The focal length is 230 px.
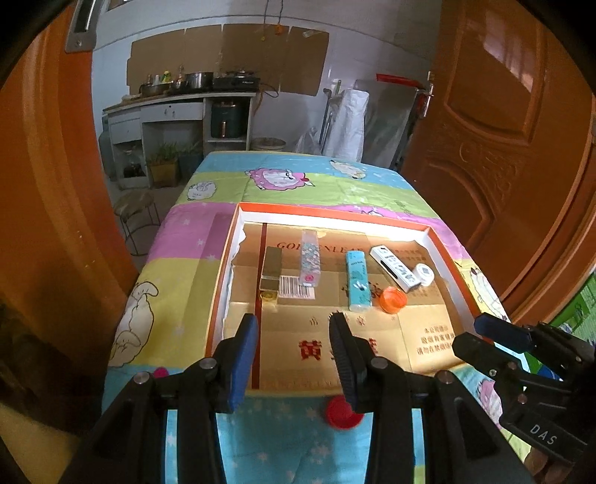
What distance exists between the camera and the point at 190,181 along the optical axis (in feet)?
1.286

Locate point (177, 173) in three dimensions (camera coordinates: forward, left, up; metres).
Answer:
(1.537, 0.930, 0.684)

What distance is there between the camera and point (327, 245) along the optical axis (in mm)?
298

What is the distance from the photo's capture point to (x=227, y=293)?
8.52 inches

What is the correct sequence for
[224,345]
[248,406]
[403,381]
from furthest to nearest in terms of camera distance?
[248,406]
[224,345]
[403,381]

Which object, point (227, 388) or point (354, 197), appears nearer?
point (227, 388)

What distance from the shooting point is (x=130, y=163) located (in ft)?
4.657

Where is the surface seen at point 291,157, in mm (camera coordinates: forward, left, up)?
(528, 11, 255)

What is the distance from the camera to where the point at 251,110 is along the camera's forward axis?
1.274 meters

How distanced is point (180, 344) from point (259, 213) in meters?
0.194

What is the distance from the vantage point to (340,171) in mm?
508

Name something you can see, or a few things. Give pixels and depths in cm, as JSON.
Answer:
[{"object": "cartoon-print counter", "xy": [178, 282], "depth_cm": 21.9}, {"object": "red cap", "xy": [343, 413], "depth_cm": 15.2}]

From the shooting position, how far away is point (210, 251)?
0.854ft

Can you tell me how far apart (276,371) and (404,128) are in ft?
4.297

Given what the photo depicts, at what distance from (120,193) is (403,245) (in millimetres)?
2080

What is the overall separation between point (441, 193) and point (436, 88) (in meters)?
0.515

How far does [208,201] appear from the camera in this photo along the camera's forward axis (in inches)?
13.27

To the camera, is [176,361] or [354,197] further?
[354,197]
